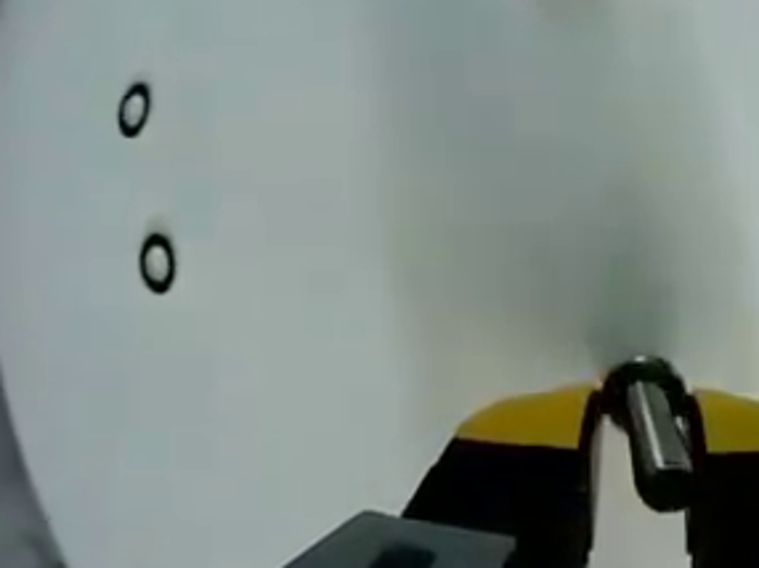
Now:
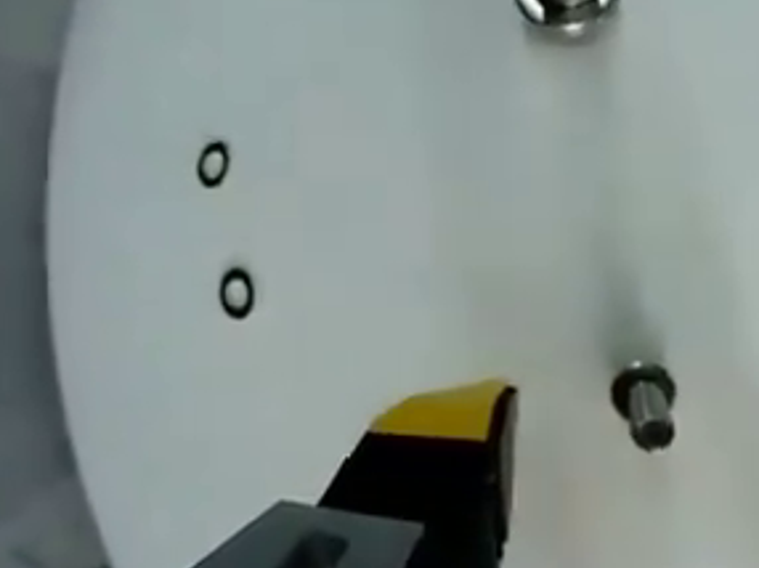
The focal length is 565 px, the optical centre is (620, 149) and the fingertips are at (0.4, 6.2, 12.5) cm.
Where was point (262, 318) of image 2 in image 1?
[184, 292]
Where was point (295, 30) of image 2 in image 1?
out of view
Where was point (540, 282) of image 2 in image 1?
[513, 243]
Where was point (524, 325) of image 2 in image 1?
[493, 298]
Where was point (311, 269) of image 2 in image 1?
[242, 234]
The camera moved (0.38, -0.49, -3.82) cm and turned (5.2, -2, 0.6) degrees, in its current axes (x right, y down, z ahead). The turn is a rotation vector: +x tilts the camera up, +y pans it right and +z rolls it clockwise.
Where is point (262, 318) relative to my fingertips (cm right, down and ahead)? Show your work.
Same point in image 1: (184, 292)
Lens distortion: too large to triangulate
Depth by eye ≈ 16.7 cm
Right of the camera ≈ -12.9 cm
Down from the camera ≈ 6.1 cm
Offset = (right, down, depth) − fingertips = (-12.9, 6.1, 16.7) − (0.4, 6.2, 12.5) = (-13.3, -0.1, 4.2) cm
Between the fingers? no
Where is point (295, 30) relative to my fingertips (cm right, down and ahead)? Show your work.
Same point in image 1: out of view, so can't triangulate
Depth by eye ≈ 19.8 cm
Right of the camera ≈ -13.1 cm
Down from the camera ≈ -4.8 cm
Offset = (right, down, depth) − fingertips = (-13.1, -4.8, 19.8) − (0.4, 6.2, 12.5) = (-13.5, -11.0, 7.3) cm
Between the fingers? no
